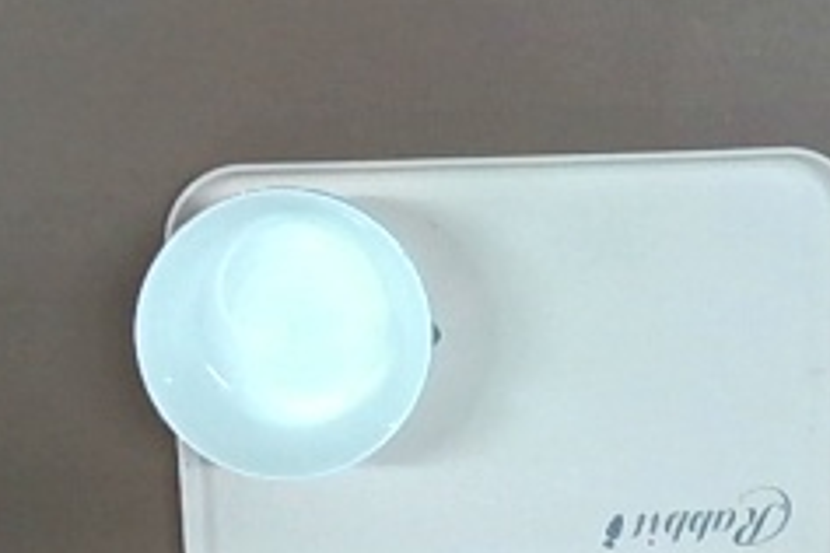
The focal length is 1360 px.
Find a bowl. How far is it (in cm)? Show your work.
Pixel: (281, 306)
Opposite edges: (138, 334), (432, 334)
Size in the image = 432 − 138 = 294 px
Real size ≈ 12.0 cm
Depth = focal length × real size / size in the image = 1360 × 12.0 / 294 = 55.5 cm
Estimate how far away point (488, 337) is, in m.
0.607
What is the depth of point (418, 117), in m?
0.594
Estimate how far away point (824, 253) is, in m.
0.607
